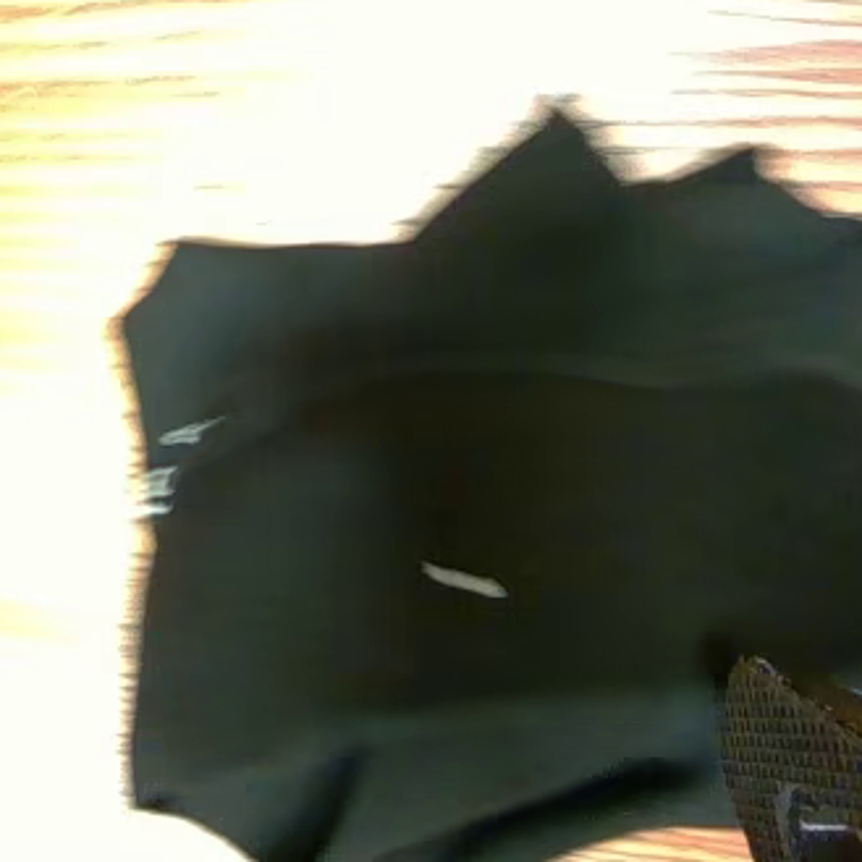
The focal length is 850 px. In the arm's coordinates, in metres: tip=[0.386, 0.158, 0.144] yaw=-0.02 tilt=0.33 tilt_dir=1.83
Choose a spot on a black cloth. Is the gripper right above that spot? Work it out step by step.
Black cloth: pixel (548, 465)
Spot straight below the gripper: (372, 459)
Error right in the picture ~ 0.046 m
Error up in the picture ~ 0.001 m
Picture right, in the arm's axes = (cos(yaw), sin(yaw)) = (cos(-0.02), sin(-0.02)) = (1.000, -0.020)
Picture up, in the arm's axes = (-sin(yaw), cos(yaw)) = (0.020, 1.000)
Move = error right * picture right + error up * picture up = 0.046 * (1.000, -0.020) + 0.001 * (0.020, 1.000) = (0.046, 0.000) m
Goal = tip + move = (0.386, 0.158) + (0.046, 0.000) = (0.432, 0.158) m
Distance to move = sqrt(0.046**2 + 0.000**2) = 0.046 m
Lined up (within 0.02 m)? 0.046 >= 0.02, so no
